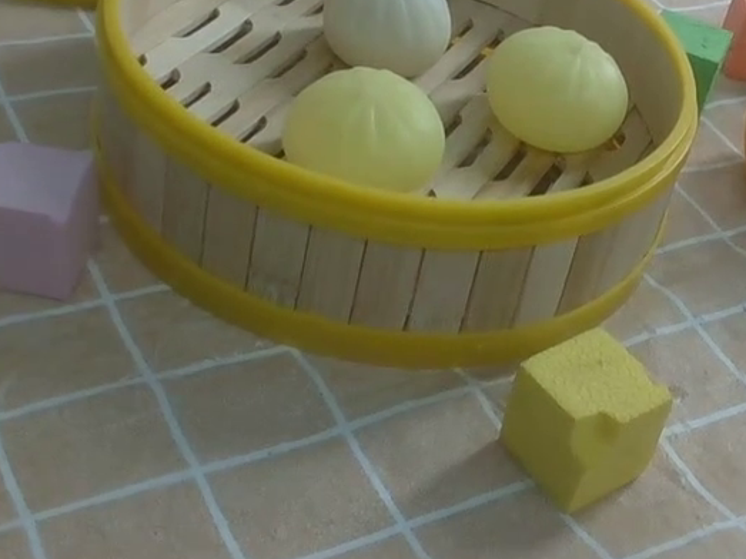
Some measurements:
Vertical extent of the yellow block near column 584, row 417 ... 3.8 cm
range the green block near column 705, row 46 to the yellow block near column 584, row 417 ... 25.5 cm
